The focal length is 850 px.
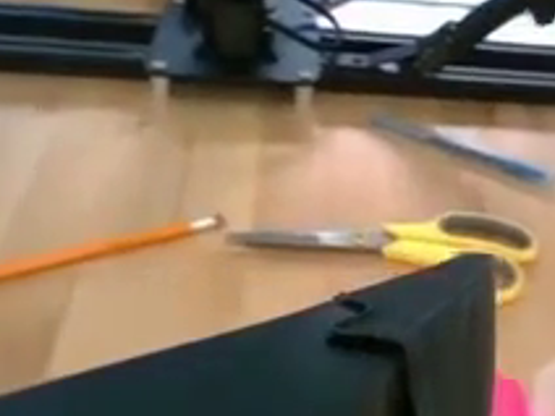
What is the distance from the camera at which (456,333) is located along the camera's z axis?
8.7 cm

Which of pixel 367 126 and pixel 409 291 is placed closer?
pixel 409 291

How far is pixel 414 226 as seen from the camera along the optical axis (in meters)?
0.554

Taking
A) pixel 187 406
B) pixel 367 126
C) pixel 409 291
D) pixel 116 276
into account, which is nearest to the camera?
pixel 187 406

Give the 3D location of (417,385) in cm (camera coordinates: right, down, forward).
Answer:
(1.3, 1.6, 7.6)

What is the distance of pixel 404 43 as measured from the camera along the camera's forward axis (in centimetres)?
72.0

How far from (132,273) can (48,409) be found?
0.478 meters

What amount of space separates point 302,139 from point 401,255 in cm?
14.3

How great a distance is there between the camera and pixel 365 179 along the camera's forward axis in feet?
1.984

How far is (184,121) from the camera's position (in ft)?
2.134

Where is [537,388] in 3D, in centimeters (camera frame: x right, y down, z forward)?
(14.3, 10.1, 45.7)

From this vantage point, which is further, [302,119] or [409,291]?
[302,119]

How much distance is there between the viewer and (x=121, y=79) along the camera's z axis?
68.9cm

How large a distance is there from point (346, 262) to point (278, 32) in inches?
9.61

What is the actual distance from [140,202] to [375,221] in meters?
0.150

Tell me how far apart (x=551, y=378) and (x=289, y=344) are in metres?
0.428

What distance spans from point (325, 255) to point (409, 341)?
1.541 ft

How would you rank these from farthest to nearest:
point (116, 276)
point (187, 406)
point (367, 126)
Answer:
point (367, 126)
point (116, 276)
point (187, 406)

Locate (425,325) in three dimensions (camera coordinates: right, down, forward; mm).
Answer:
(14, 11, 79)

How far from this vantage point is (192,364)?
6.7cm

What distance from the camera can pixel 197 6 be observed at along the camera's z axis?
0.710m

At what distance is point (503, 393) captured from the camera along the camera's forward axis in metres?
0.438

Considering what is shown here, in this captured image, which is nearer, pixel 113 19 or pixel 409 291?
pixel 409 291
